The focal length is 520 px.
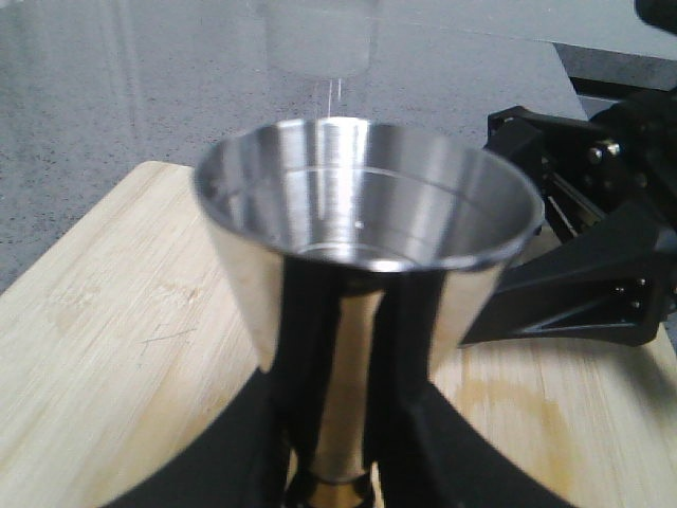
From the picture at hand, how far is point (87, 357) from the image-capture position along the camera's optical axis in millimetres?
192

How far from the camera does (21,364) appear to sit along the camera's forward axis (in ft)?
0.613

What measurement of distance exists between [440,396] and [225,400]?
36 millimetres

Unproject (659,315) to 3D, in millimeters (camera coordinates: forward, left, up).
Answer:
(183, -111, -29)

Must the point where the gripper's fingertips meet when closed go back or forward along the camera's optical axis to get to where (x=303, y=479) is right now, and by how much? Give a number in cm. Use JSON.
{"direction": "back", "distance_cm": 1.9}

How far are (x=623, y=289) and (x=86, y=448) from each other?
0.622 feet

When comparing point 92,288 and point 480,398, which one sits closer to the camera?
point 480,398

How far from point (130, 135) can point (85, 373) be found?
0.226m

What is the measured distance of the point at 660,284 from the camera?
17.3 cm

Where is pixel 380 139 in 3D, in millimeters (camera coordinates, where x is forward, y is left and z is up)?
(92, -7, 17)

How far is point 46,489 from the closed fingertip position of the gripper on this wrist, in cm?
10.1

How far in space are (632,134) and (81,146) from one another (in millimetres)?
323

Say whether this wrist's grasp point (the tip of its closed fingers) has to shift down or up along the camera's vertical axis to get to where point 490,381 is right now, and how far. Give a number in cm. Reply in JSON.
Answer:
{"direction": "down", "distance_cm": 2.3}

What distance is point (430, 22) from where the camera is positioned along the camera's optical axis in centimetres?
69.8

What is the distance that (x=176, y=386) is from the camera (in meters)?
0.185

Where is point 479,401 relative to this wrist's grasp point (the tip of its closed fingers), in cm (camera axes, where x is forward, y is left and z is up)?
(7.3, -5.1, -2.8)

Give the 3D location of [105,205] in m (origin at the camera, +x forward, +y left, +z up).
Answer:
(0.268, 0.119, 0.014)

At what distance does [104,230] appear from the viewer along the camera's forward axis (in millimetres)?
252

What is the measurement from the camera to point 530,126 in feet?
0.741

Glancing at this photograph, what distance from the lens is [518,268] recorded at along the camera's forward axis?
0.182 meters

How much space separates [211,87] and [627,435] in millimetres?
396

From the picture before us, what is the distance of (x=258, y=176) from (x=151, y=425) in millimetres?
122

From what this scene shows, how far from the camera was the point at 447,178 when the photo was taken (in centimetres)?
8.8

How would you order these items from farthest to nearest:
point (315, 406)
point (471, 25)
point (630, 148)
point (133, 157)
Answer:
point (471, 25), point (133, 157), point (630, 148), point (315, 406)

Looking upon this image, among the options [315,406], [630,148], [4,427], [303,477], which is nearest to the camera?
[315,406]

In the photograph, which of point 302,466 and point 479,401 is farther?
point 479,401

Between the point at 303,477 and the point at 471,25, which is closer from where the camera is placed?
the point at 303,477
